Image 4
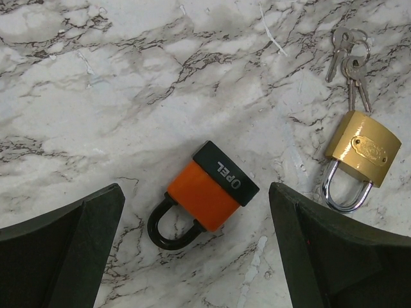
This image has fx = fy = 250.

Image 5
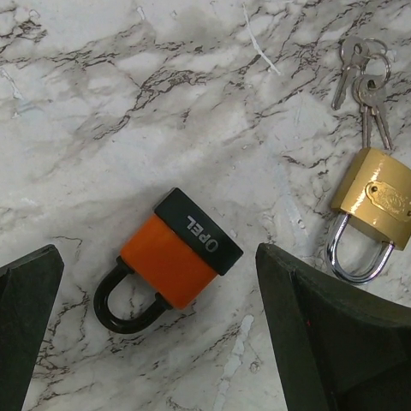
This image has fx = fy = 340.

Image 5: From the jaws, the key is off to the right as seen in the photo.
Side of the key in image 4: right.
